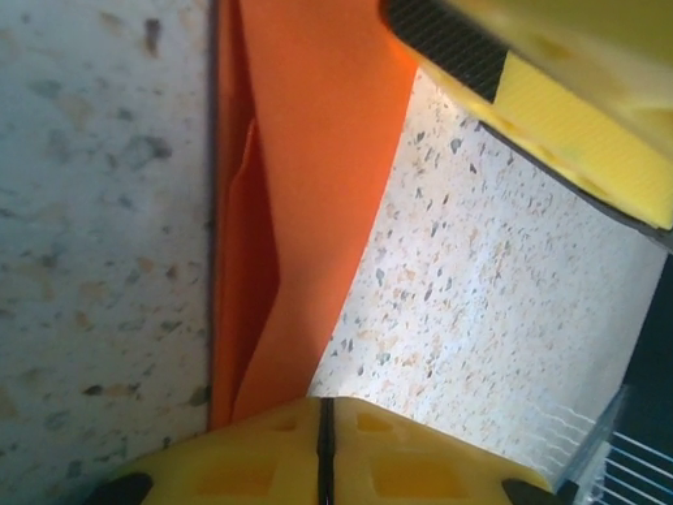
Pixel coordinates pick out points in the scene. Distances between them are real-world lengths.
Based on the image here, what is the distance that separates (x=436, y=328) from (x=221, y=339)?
7.2cm

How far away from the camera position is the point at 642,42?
0.108 feet

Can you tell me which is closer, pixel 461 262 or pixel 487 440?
pixel 461 262

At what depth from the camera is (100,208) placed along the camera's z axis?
0.172ft

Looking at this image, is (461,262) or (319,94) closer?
(319,94)

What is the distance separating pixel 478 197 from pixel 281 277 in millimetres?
66

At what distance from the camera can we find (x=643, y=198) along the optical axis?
8.6cm

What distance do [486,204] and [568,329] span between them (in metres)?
0.151

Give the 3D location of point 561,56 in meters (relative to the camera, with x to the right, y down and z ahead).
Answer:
(0.018, -0.016, 0.041)

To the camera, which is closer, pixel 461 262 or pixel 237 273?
pixel 237 273

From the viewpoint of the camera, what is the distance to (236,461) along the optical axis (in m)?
0.070

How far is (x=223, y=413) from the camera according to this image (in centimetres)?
7.7

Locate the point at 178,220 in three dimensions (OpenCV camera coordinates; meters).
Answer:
(-0.019, -0.004, 0.060)

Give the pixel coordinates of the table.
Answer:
[31, 185]

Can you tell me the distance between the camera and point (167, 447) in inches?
2.77

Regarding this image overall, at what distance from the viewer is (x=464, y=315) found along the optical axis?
0.141m

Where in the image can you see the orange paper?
[292, 185]

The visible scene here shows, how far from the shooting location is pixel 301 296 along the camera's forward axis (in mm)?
82
